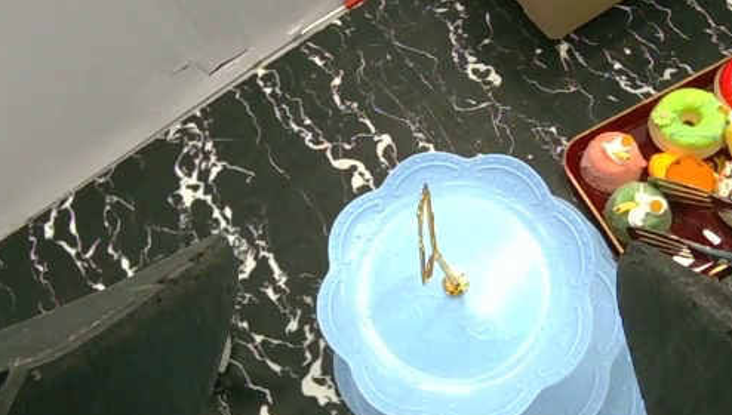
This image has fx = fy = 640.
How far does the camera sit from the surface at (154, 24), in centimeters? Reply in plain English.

Relative to the camera, the surface at (154, 24) sits at a depth of 67.6 centimeters.

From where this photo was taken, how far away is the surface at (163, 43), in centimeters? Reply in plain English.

The distance between the lens and the surface at (163, 43) is 69.7 centimeters.

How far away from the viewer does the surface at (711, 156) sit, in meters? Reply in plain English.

From the lens, the surface at (711, 156) is about 0.548 meters away.

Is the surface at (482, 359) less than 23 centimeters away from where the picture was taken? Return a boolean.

false

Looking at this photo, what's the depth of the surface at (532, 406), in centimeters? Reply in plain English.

The camera is separated from the surface at (532, 406) by 37.1 centimeters.

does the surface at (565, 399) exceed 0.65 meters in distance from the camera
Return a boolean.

false

